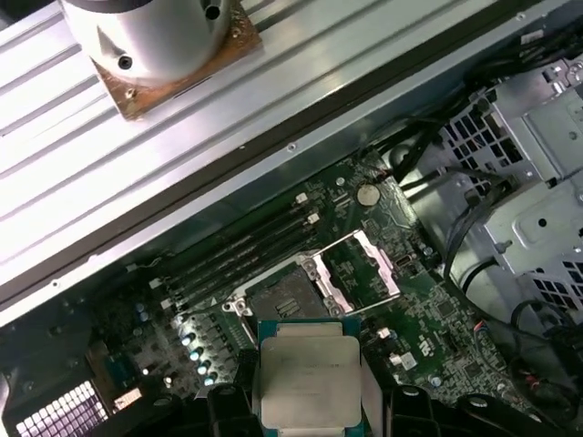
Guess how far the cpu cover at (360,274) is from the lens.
32.5 cm
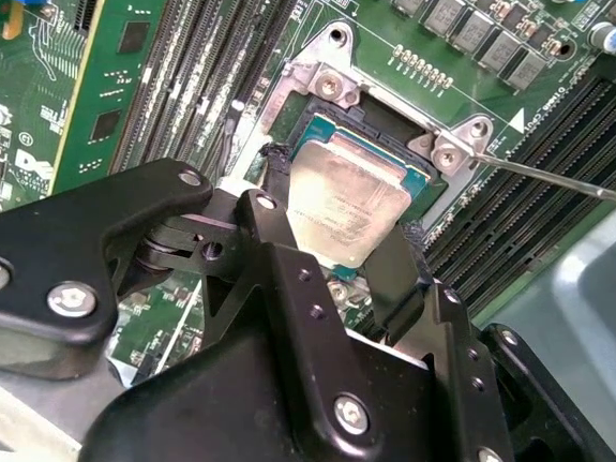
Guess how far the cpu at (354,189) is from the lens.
14.4 cm
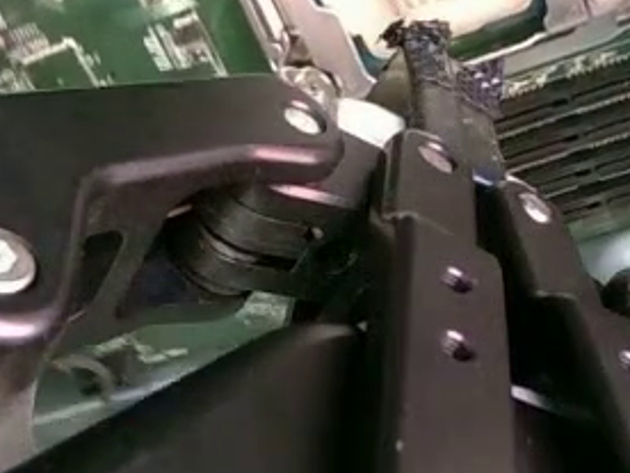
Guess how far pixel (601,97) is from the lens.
20.8 cm
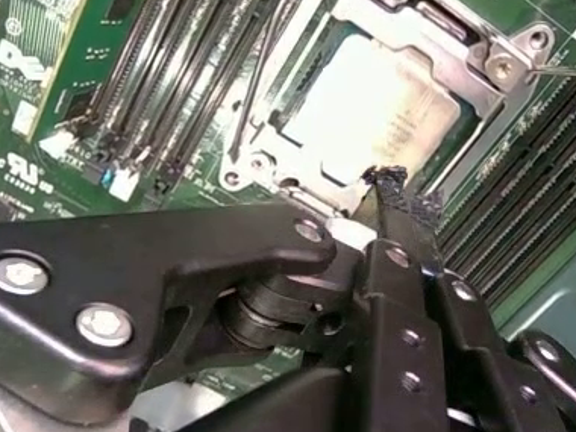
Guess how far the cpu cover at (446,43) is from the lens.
17.8 cm
